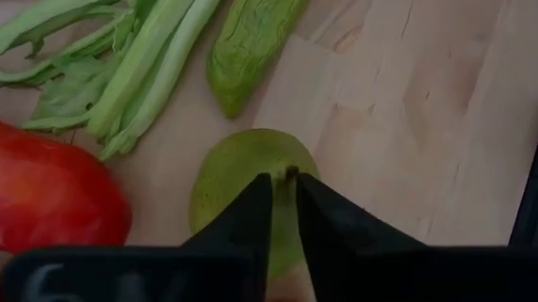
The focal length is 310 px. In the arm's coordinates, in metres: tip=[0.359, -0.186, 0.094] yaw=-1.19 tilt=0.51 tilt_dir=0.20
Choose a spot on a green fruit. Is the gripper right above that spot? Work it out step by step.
Green fruit: at (258, 151)
Going straight down, the gripper lands at: (283, 188)
Offset right in the picture ≈ -0.008 m
Offset up in the picture ≈ 0.016 m
Picture right, in the arm's axes = (cos(yaw), sin(yaw)) = (cos(-1.19), sin(-1.19)) = (0.372, -0.928)
Picture up, in the arm's axes = (-sin(yaw), cos(yaw)) = (0.928, 0.372)
Move = offset right * picture right + offset up * picture up = -0.008 * (0.372, -0.928) + 0.016 * (0.928, 0.372) = (0.012, 0.013) m
Target = tip + move = (0.359, -0.186) + (0.012, 0.013) = (0.371, -0.173) m
Length of the move = sqrt(0.012^2 + 0.013^2) = 0.018 m
Lined up (within 0.02 m)? 0.018 < 0.02, so yes
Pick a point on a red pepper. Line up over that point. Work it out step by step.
Red pepper: at (40, 198)
Going straight down, the gripper lands at: (283, 188)
Offset right in the picture ≈ -0.110 m
Offset up in the picture ≈ -0.006 m
Picture right, in the arm's axes = (cos(yaw), sin(yaw)) = (cos(-1.19), sin(-1.19)) = (0.372, -0.928)
Picture up, in the arm's axes = (-sin(yaw), cos(yaw)) = (0.928, 0.372)
Move = offset right * picture right + offset up * picture up = -0.110 * (0.372, -0.928) + (-0.006) * (0.928, 0.372) = (-0.046, 0.100) m
Target = tip + move = (0.359, -0.186) + (-0.046, 0.100) = (0.313, -0.086) m
Length of the move = sqrt((-0.046)^2 + 0.100^2) = 0.110 m
Lined up before moving (within 0.02 m)? 0.110 >= 0.02, so no
